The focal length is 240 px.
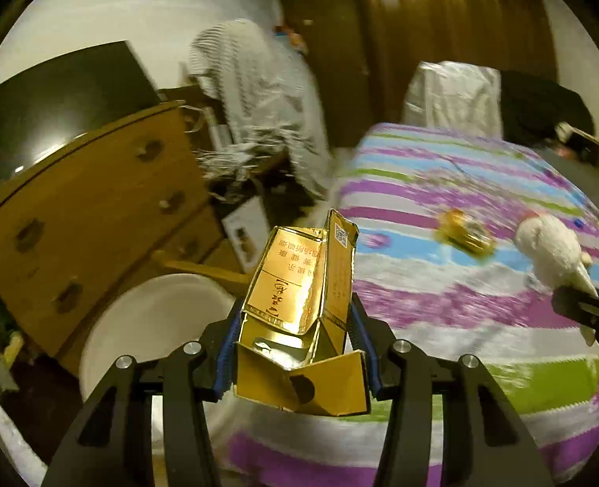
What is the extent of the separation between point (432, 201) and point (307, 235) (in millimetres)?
422

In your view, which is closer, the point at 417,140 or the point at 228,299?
the point at 228,299

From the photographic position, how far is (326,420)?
0.16m

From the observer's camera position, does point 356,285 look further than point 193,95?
No

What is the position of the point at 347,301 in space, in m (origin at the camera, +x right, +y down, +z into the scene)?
(0.022, 0.026, 0.106)

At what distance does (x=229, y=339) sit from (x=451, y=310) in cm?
25.0

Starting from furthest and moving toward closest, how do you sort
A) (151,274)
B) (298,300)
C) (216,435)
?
(151,274) → (216,435) → (298,300)

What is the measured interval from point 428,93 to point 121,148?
1675 mm

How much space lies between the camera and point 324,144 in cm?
187.3

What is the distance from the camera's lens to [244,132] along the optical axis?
1.17 meters

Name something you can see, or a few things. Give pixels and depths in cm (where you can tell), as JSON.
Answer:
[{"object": "dark screen", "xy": [61, 106]}, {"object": "yellow wrapper", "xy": [466, 233], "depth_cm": 29.9}, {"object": "tissue wad", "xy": [550, 255]}, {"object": "torn gold carton", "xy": [302, 302], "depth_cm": 10.1}, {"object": "wooden dresser", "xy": [89, 204]}, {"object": "white bin", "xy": [147, 325], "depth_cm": 31.7}]

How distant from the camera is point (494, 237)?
32.0 cm

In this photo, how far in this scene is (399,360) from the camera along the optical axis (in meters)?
0.07

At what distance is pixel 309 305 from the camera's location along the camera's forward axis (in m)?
0.10

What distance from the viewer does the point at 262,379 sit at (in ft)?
0.25

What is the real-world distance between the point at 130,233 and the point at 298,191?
987mm

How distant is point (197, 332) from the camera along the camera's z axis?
0.37 meters

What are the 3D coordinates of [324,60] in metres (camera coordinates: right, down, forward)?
(0.270, -1.942, 1.998)
